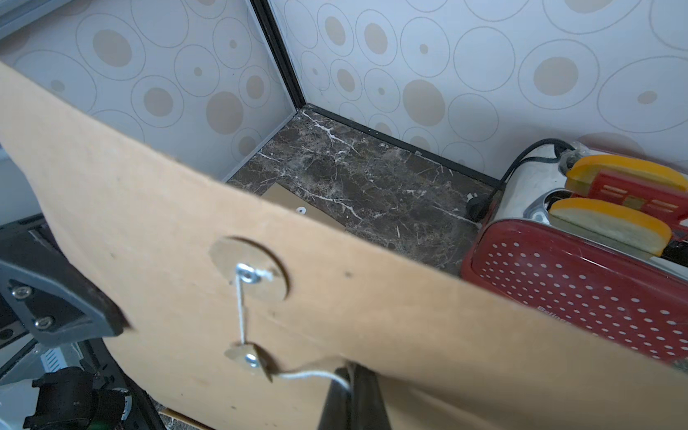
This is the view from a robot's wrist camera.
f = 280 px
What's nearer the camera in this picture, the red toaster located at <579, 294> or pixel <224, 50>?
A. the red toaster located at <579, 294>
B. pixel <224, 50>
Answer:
A.
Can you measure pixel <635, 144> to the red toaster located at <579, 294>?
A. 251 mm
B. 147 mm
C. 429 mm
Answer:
A.
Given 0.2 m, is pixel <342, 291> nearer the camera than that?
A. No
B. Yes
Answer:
B.
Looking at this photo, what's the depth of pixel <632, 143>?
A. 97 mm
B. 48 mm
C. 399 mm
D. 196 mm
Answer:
C.
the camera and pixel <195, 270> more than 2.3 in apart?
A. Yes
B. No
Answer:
A.
